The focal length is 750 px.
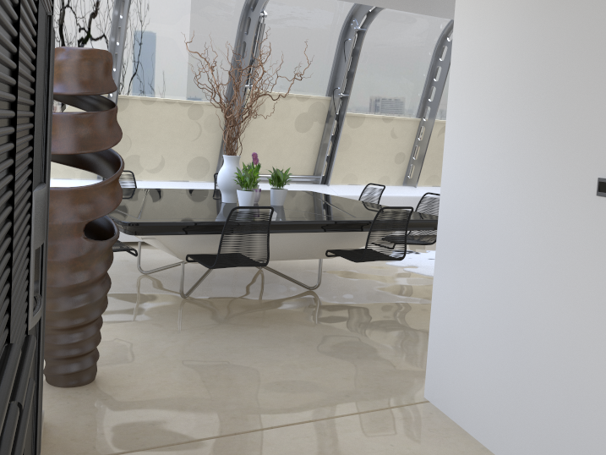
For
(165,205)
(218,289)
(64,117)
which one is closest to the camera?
(64,117)

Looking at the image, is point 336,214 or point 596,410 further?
point 336,214

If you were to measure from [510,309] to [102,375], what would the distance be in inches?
91.0

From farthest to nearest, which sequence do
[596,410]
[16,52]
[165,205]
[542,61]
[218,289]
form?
[218,289], [165,205], [542,61], [596,410], [16,52]

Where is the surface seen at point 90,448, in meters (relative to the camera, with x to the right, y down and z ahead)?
(-0.95, 0.98, 3.38)

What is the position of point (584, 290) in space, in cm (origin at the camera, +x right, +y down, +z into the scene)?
(112, 25, 300)

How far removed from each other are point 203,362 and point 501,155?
2244 mm

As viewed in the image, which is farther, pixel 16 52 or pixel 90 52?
pixel 90 52

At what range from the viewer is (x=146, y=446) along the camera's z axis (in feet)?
11.3

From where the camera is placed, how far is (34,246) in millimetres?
2144

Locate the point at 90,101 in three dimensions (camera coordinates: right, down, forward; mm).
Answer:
(-1204, -710, 4195)

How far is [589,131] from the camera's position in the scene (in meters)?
2.98

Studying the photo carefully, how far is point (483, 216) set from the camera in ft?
12.3

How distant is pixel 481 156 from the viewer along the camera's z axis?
376 cm

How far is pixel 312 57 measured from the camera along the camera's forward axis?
9627 millimetres

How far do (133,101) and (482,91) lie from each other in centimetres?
573

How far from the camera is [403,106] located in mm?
10688

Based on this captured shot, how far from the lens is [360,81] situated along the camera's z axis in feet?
33.3

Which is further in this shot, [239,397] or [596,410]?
[239,397]

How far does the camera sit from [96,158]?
4.26 meters

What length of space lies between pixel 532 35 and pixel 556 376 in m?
1.50

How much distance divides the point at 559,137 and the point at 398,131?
7669mm

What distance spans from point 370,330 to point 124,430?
251 centimetres
